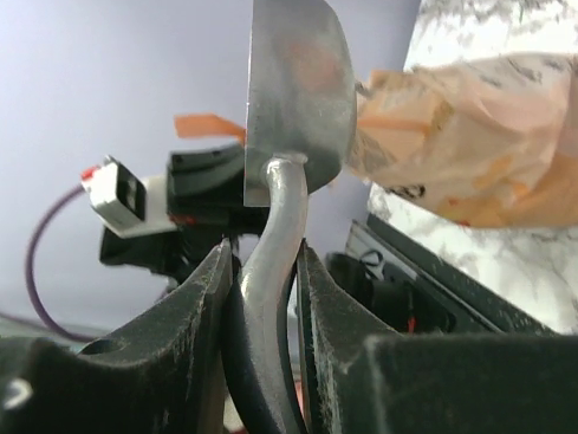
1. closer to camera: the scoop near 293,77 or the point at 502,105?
The scoop near 293,77, I think.
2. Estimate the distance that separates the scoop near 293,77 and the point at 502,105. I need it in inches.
They're about 6.9 inches apart.
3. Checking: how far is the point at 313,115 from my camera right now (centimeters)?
The point at 313,115 sits about 15.9 centimeters away.
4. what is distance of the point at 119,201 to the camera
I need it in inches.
I'd estimate 13.9 inches.
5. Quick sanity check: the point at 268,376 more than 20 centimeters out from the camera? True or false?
false
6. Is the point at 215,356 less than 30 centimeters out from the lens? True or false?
true
